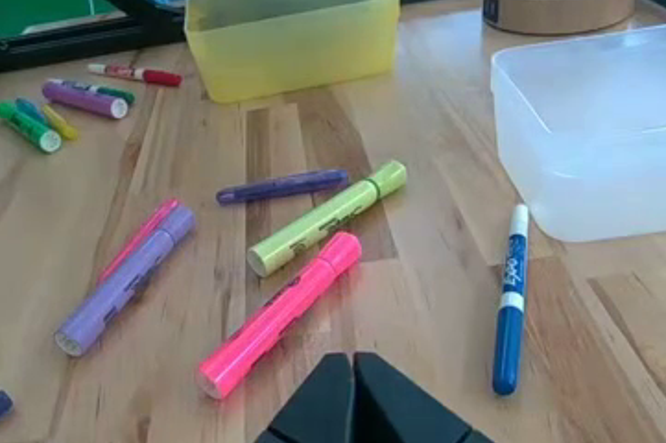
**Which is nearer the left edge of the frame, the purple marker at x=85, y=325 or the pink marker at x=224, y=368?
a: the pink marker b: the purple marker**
b

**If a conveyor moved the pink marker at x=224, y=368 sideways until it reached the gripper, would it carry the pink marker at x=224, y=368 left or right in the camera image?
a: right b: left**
a

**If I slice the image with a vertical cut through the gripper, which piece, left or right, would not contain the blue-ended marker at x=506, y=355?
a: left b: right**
a

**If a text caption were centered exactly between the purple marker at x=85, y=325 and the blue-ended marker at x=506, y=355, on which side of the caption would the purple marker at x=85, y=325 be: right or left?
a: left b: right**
a

